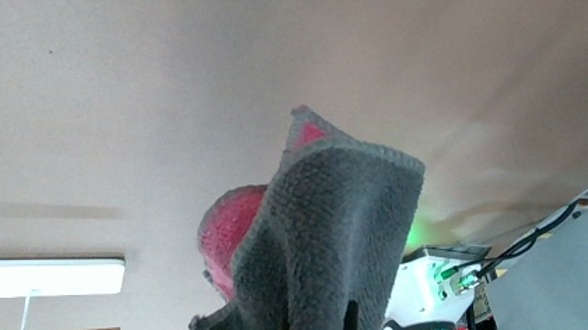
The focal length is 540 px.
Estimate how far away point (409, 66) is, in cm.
54.8
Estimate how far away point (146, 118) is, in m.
0.532
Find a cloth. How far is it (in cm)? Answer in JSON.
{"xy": [322, 242], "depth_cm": 13.5}
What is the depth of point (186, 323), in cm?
104.5
